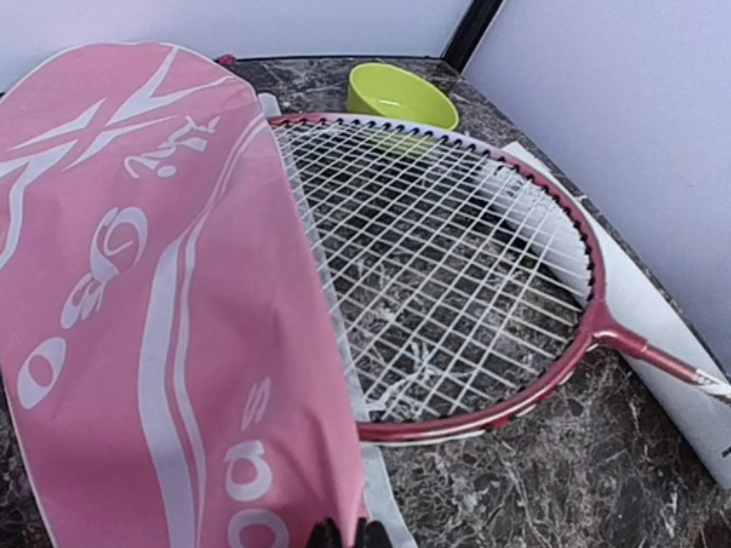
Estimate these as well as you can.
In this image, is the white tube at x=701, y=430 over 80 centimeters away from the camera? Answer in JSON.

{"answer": false}

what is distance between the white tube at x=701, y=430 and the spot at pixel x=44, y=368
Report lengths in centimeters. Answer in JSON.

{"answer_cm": 48.7}

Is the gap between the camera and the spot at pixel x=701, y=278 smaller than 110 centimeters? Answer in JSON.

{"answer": true}

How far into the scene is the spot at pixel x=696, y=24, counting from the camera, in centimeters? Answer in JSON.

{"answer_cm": 47.0}

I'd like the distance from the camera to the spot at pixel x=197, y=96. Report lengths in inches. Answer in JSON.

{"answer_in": 13.4}

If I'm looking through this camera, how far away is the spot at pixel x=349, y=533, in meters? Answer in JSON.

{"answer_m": 0.082}

